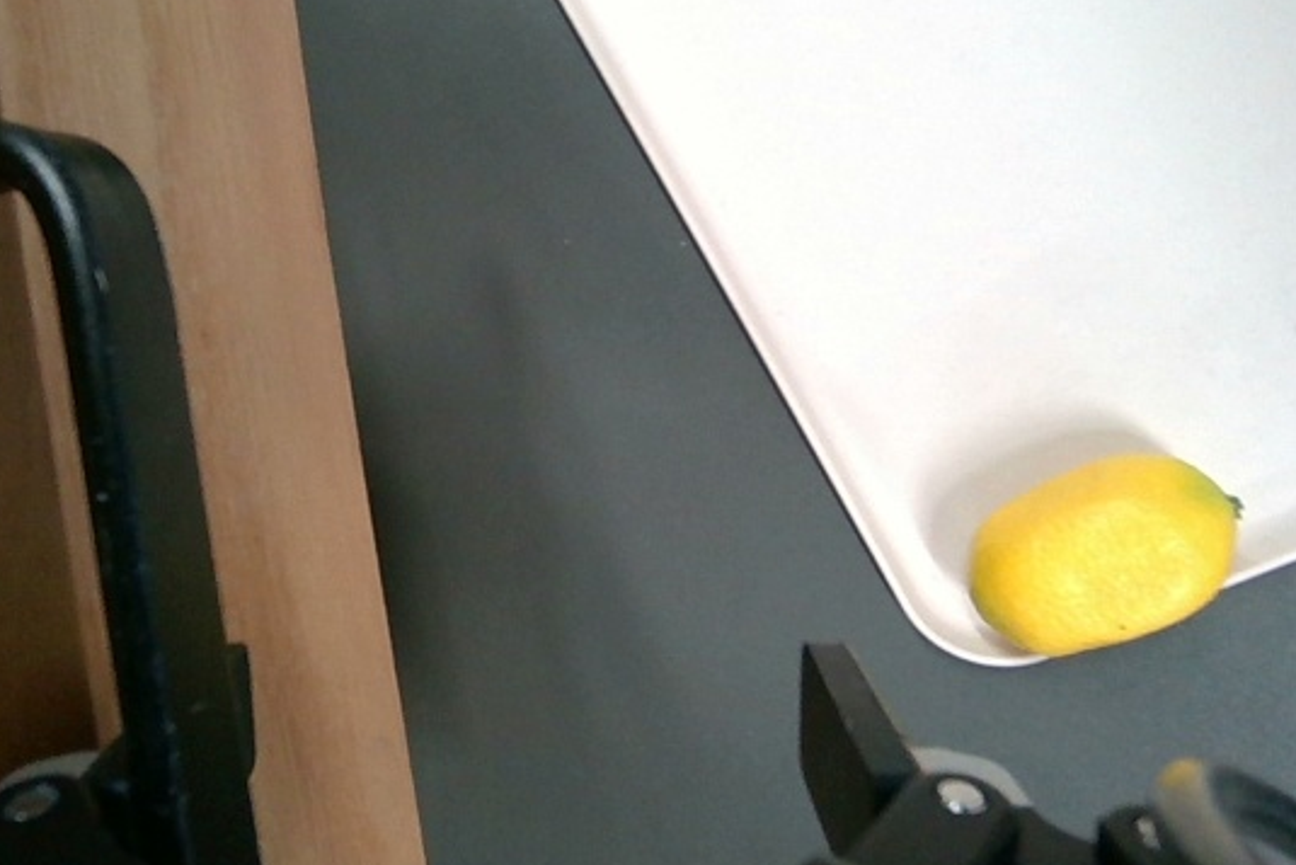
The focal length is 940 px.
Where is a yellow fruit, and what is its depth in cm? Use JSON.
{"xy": [1105, 556], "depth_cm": 28.8}
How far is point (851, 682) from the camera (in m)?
0.125
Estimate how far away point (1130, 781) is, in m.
0.331
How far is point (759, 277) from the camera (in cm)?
35.4
